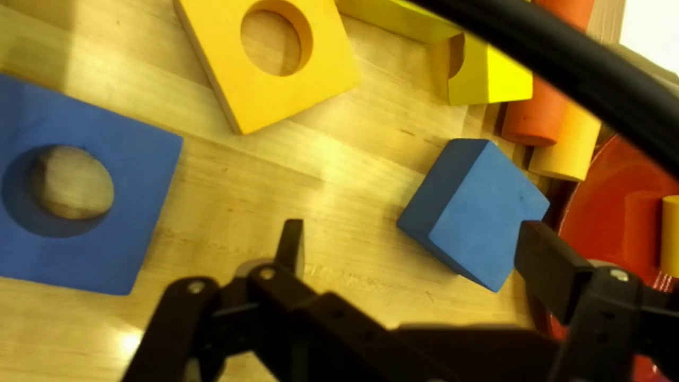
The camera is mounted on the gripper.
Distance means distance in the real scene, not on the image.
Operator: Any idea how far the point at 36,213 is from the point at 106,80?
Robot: The vector from the point at 36,213 to the point at 106,80 has a length of 7.1 centimeters.
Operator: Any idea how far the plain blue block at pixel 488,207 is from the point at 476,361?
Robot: The vector from the plain blue block at pixel 488,207 to the point at 476,361 has a length of 18.7 centimeters.
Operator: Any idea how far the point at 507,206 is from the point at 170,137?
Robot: The vector from the point at 507,206 to the point at 170,137 has a length of 21.1 centimeters.
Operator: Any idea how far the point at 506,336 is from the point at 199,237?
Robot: The vector from the point at 506,336 to the point at 199,237 has a length of 17.6 centimeters.
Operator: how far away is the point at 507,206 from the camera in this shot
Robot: Looking through the camera, the point at 507,206 is about 26.3 centimeters away.
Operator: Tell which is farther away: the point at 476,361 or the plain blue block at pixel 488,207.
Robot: As for the point at 476,361 and the plain blue block at pixel 488,207, the farther away is the plain blue block at pixel 488,207.
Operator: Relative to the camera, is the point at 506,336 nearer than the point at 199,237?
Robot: yes
